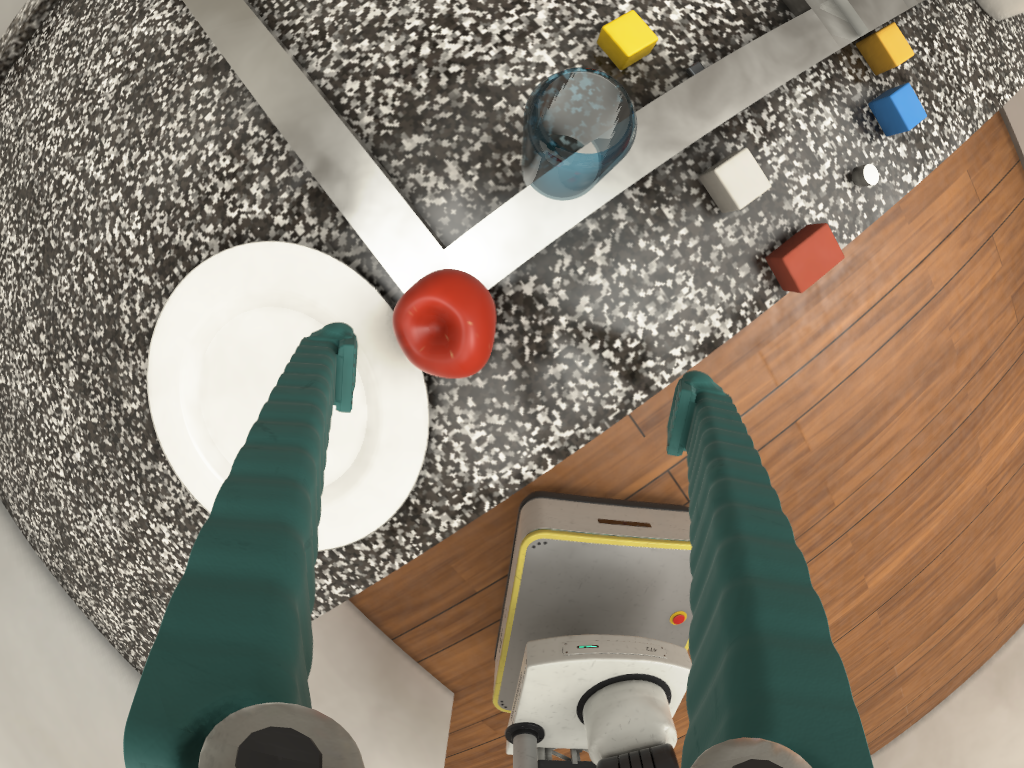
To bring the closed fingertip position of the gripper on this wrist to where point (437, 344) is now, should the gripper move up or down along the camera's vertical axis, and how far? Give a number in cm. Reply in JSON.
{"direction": "up", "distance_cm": 2.4}

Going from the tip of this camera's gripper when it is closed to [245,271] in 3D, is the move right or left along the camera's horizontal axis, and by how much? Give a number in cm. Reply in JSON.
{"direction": "left", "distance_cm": 20.5}

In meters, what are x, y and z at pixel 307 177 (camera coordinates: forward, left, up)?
(0.342, 0.156, 0.157)

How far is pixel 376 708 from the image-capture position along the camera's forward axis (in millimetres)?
1253

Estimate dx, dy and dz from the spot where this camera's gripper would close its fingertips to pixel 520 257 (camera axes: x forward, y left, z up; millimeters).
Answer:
(29, -4, 85)

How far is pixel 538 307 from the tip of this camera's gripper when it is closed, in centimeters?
8.5

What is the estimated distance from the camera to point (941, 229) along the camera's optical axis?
1187 millimetres

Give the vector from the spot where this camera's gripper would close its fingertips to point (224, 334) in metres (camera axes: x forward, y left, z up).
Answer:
(0.063, 0.236, 0.040)

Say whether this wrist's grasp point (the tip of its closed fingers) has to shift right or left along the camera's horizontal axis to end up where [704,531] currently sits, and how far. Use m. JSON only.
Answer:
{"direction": "right", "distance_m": 0.056}

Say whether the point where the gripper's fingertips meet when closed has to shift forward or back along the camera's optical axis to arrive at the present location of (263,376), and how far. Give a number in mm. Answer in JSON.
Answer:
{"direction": "forward", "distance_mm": 72}

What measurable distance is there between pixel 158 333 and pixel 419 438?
0.801 ft

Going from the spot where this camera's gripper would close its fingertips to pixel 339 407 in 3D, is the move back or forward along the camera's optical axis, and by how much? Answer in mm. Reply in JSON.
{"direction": "back", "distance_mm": 40}

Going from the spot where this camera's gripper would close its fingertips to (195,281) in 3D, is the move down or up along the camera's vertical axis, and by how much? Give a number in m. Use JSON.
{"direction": "up", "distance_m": 0.081}

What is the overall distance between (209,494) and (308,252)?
23.4 centimetres

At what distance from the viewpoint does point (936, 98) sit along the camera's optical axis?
1.010 feet

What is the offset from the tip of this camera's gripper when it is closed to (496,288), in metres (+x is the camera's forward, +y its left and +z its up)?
(0.059, 0.013, 0.069)

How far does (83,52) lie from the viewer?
0.301 metres

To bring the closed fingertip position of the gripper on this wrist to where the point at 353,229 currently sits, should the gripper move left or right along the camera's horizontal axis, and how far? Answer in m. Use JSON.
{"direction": "left", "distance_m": 0.120}

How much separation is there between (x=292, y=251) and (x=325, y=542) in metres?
0.238

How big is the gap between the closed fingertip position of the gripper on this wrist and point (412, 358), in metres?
0.067
